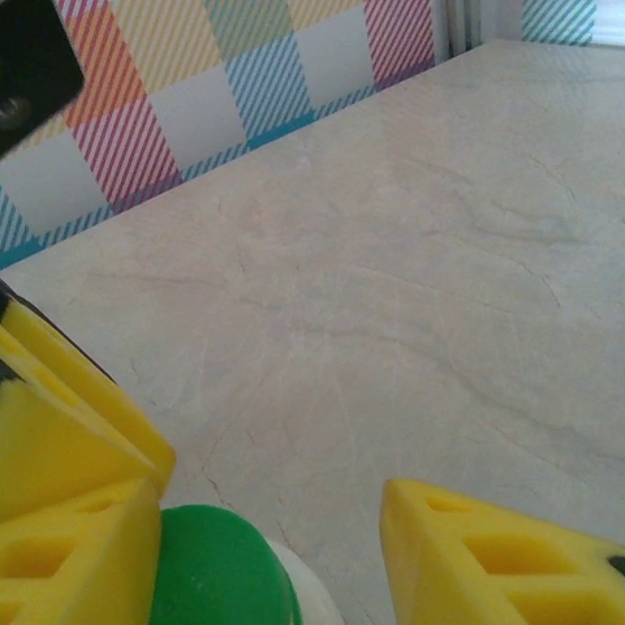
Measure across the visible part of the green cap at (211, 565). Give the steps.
Actual span ≈ 2.2 cm
Endpoints: (158, 565), (283, 565)
Span in the image = 283 − 158 = 125 px
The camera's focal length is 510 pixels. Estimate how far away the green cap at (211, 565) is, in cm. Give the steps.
Depth = focal length × actual span ÷ span in the image = 510 × 2.2 ÷ 125 = 9.0 cm
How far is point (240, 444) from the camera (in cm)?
24.7
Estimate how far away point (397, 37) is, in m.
0.603
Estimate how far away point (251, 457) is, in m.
0.239
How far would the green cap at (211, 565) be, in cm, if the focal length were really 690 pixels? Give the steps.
Depth = focal length × actual span ÷ span in the image = 690 × 2.2 ÷ 125 = 12.1 cm
